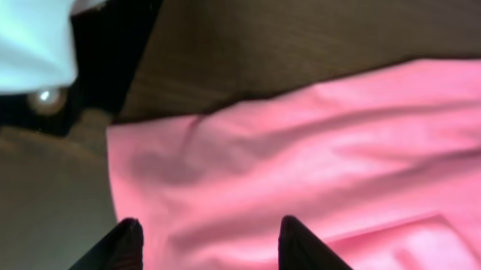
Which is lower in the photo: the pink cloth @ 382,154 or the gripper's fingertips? the gripper's fingertips
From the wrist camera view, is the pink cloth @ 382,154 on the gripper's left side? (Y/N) N
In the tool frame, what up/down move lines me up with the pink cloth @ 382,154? down by 78 millimetres
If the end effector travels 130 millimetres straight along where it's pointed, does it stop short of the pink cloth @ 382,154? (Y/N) Y
